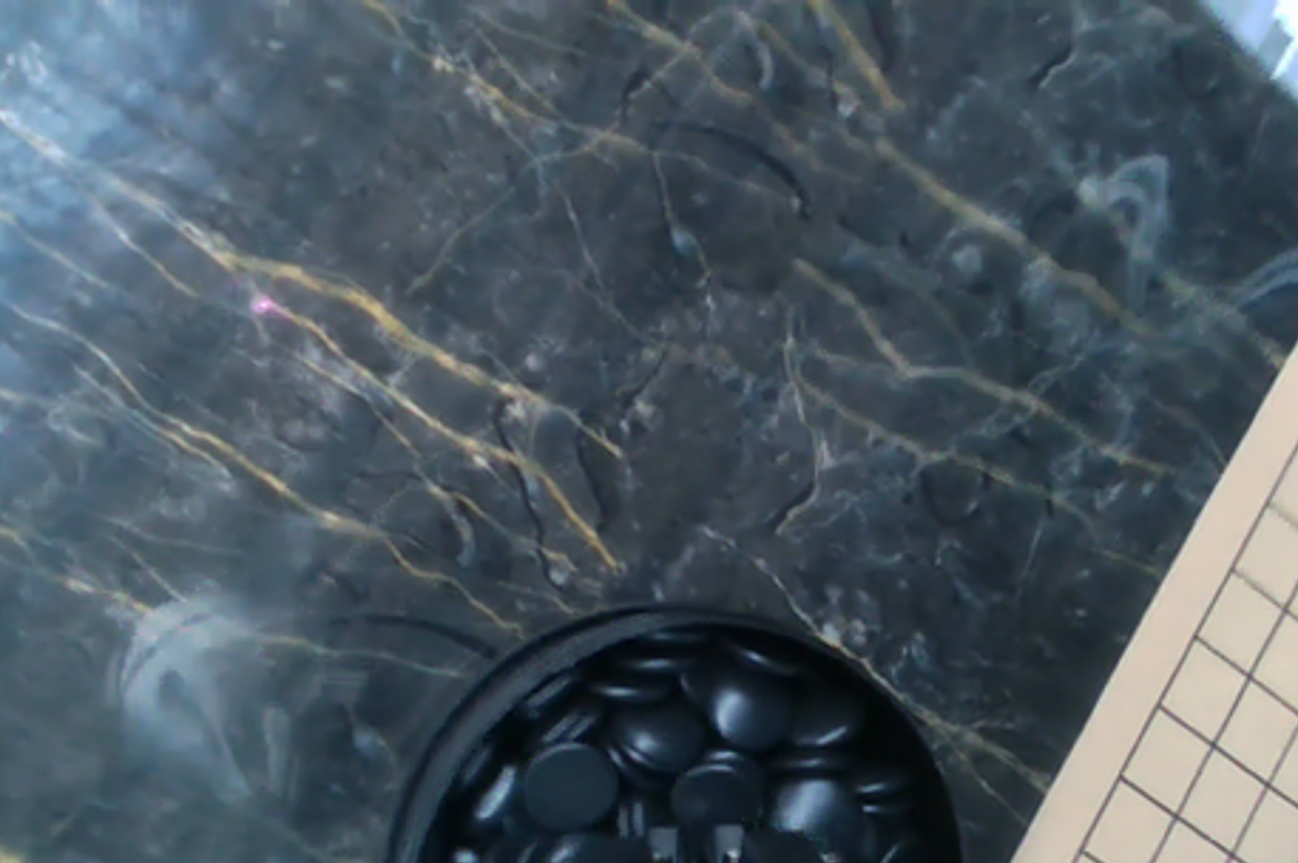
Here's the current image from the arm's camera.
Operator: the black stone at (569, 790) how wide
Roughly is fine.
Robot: 0.02 m.
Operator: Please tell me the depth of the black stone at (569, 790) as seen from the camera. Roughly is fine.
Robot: 0.28 m.
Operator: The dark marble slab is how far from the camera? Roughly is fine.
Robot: 0.31 m.
